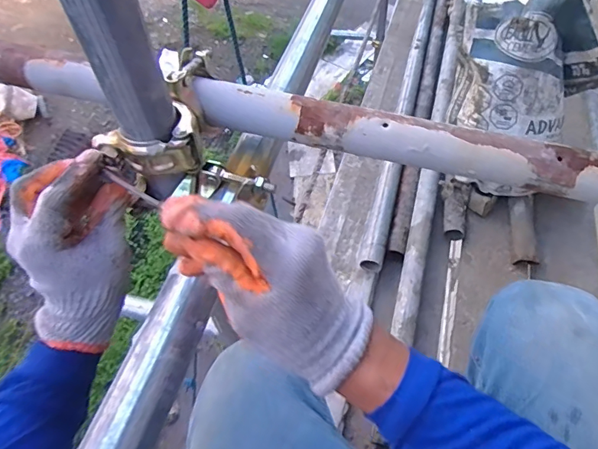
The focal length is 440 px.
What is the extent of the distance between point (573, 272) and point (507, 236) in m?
0.154

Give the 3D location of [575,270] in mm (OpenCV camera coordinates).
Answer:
(599, 99, 891)

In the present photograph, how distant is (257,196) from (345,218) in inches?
23.09

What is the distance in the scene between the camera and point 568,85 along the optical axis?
824 millimetres

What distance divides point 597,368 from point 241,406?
387mm

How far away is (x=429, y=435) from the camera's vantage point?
300 mm

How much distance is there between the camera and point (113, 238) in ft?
1.389

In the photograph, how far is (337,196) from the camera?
106.2cm

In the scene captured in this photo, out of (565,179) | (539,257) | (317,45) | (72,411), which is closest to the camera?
(565,179)

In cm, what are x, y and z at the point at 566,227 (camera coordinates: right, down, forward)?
(62.9, 0.6, 95.5)

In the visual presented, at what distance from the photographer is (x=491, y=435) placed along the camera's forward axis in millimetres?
292

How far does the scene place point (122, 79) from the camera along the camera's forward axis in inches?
13.67

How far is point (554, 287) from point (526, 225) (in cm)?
58.7

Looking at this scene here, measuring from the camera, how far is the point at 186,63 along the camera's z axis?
17.57 inches

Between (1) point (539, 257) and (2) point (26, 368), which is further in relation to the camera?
(1) point (539, 257)

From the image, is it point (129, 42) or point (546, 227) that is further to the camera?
point (546, 227)

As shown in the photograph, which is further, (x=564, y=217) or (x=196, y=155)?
(x=564, y=217)

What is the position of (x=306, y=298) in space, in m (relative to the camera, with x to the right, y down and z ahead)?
(0.008, 0.045, 0.294)

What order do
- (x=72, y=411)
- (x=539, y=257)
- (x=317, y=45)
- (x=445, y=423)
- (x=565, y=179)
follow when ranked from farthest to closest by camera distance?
(x=539, y=257) > (x=317, y=45) > (x=72, y=411) > (x=565, y=179) > (x=445, y=423)

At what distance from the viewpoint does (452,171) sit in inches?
15.50

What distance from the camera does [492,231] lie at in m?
0.980

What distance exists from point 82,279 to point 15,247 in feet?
0.181

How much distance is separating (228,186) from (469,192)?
71.1 cm
